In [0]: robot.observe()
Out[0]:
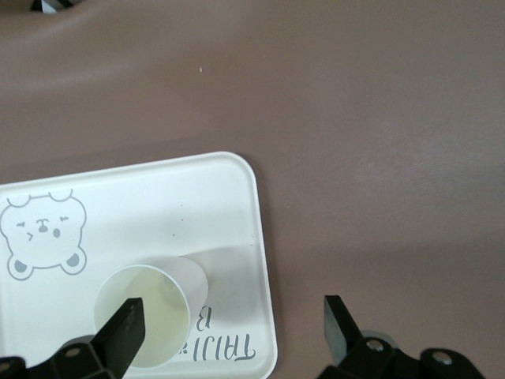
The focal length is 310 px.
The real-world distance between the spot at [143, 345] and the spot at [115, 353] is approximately 15 cm.
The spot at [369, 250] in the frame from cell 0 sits 28 cm from the camera.
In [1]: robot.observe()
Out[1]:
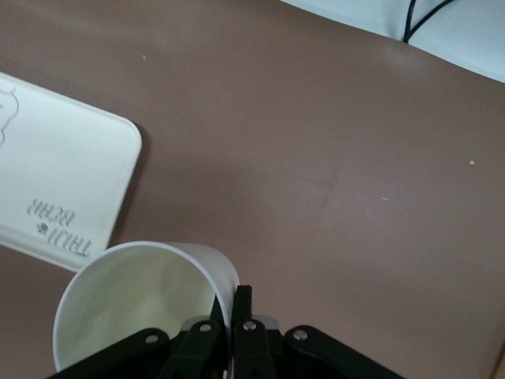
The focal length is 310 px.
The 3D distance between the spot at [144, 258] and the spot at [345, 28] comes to 39 cm.
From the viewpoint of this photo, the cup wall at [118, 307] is 17 cm away.
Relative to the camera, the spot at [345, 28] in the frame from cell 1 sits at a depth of 41 cm.
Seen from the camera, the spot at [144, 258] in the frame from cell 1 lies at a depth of 19 cm.
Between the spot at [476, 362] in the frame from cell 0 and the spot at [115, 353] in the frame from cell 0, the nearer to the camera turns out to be the spot at [115, 353] in the frame from cell 0.
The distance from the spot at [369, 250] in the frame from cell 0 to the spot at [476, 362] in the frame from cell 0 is 13 cm.
